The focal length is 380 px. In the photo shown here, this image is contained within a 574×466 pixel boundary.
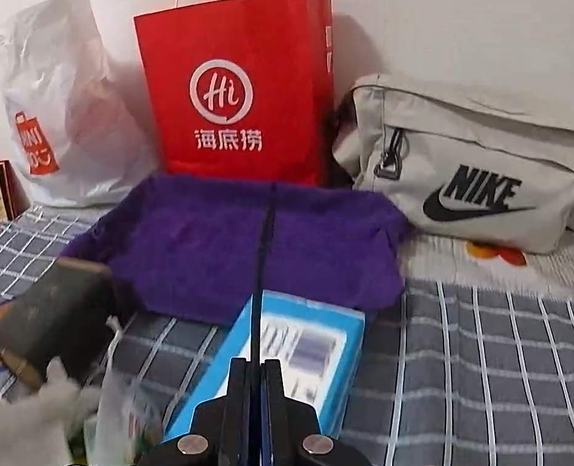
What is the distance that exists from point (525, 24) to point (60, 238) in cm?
72.8

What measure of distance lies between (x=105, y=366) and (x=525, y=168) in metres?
0.489

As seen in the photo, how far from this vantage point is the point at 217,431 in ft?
0.259

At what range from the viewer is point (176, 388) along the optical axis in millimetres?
278

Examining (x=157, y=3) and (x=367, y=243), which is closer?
(x=367, y=243)

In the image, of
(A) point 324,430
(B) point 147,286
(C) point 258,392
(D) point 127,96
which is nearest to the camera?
(C) point 258,392

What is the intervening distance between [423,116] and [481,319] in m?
0.228

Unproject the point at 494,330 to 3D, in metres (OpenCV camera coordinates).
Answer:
(0.203, 0.088, 0.318)

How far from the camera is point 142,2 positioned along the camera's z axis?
19.58 inches

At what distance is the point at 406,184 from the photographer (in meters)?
0.425

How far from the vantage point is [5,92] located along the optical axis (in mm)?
404

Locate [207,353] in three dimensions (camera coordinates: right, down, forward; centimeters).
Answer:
(-6.8, 10.3, 30.9)

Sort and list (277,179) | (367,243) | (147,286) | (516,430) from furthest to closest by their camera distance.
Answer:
(277,179) > (367,243) > (147,286) > (516,430)

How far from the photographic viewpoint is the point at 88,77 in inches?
16.84

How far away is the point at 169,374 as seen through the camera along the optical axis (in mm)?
290

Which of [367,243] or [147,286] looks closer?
[147,286]

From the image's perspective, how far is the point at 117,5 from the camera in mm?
503

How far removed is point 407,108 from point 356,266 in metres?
0.192

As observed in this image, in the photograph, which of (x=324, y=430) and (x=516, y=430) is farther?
(x=516, y=430)

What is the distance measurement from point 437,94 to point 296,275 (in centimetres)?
26.1

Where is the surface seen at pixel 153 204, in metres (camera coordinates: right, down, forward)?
(-0.183, -0.042, 0.499)

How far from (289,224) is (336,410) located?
27.4cm

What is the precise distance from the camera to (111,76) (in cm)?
57.7
